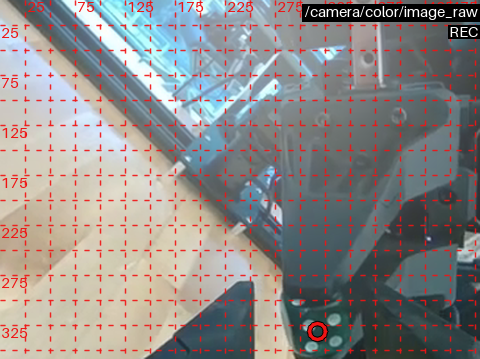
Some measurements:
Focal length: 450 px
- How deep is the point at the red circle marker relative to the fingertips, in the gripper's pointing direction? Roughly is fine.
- 1 centimeter
